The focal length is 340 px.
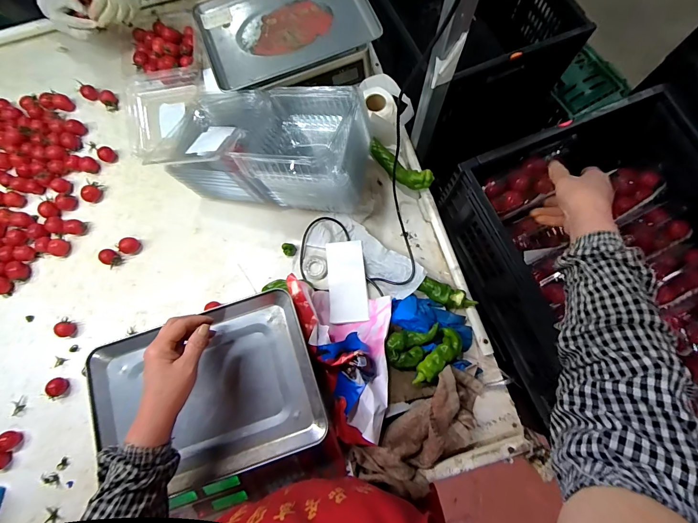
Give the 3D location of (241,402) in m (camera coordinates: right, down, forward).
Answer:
(-0.173, 0.229, 0.544)

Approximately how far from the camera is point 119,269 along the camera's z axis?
0.729 metres

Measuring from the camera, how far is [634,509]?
0.219m

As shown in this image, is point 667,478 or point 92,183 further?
point 92,183

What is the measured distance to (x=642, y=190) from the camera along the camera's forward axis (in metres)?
0.590

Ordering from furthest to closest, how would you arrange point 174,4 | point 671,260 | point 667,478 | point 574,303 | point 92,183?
point 174,4, point 92,183, point 671,260, point 574,303, point 667,478

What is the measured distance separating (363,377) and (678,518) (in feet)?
1.283

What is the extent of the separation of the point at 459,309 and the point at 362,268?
194 mm

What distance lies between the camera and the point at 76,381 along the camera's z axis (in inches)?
29.59

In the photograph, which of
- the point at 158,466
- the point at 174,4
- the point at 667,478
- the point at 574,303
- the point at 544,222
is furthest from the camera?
the point at 174,4

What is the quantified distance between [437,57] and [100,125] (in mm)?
787

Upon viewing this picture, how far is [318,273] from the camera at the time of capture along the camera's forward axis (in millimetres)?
657

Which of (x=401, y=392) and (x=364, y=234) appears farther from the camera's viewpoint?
(x=364, y=234)

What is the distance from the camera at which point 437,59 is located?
1.591ft

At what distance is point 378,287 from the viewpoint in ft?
2.099

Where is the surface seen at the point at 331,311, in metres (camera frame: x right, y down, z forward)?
(-0.033, 0.096, 0.634)

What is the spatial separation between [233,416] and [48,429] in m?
0.548

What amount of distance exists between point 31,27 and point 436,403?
1451 millimetres

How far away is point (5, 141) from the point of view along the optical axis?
0.809m

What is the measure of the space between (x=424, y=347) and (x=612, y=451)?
0.354m

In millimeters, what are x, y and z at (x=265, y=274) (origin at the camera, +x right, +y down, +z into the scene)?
(-167, 26, 673)

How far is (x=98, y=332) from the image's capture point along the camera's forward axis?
742 mm
